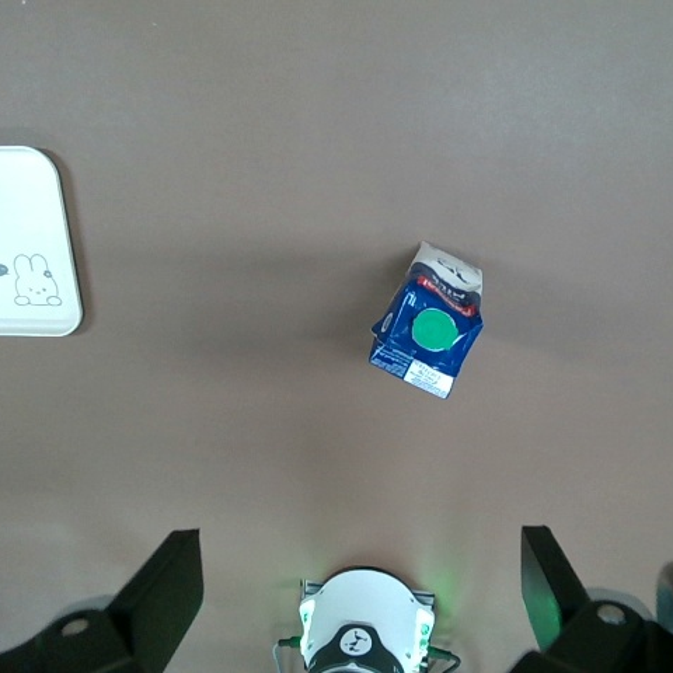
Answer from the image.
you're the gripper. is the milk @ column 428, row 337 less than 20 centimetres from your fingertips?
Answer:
nope
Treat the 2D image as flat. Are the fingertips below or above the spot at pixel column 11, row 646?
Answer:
above
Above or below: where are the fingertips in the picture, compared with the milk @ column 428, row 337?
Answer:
below
